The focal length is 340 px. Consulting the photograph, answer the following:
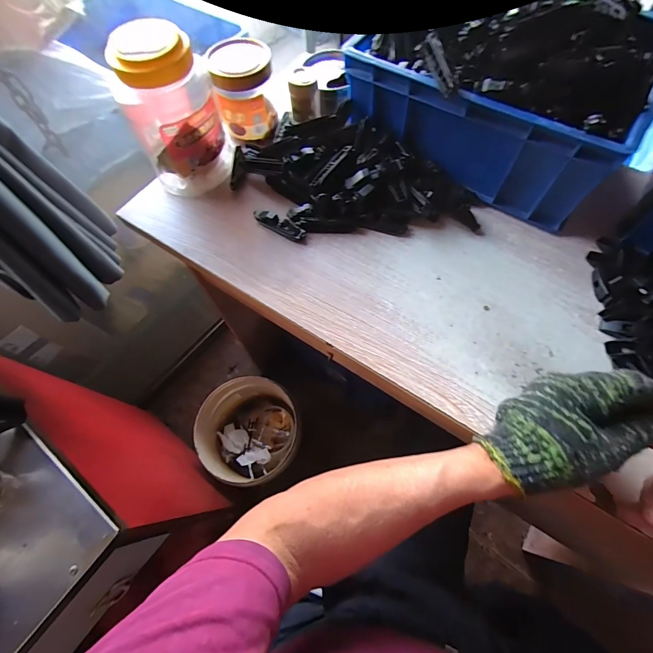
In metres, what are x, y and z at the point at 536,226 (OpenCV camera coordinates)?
(0.276, -0.132, 0.448)

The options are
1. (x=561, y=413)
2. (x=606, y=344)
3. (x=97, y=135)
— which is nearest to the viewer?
(x=561, y=413)

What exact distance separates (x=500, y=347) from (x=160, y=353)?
1249 mm

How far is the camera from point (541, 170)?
1.276 feet

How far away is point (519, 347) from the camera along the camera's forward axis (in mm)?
385

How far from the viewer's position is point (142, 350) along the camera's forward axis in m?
1.244

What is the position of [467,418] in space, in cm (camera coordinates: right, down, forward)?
(14.6, 9.5, 35.3)

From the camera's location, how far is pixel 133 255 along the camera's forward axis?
109.4 cm

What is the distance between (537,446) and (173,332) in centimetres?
130.6

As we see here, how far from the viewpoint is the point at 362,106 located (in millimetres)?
462

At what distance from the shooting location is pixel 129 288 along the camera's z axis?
3.689ft

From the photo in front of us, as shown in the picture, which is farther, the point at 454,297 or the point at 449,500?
the point at 454,297

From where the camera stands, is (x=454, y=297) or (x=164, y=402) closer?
(x=454, y=297)

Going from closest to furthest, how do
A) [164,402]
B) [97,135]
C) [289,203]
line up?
[289,203] → [97,135] → [164,402]

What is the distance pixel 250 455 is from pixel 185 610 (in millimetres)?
762

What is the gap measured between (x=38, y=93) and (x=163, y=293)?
0.651 m

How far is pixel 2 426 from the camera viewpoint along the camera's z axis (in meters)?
0.389

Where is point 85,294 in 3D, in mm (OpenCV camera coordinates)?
(-352, -47, 498)

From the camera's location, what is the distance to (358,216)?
0.448 metres

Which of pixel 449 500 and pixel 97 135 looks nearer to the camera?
pixel 449 500

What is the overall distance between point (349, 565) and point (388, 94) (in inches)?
20.54

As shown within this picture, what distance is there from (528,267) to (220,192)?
1.415ft

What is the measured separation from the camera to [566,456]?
26.3 centimetres
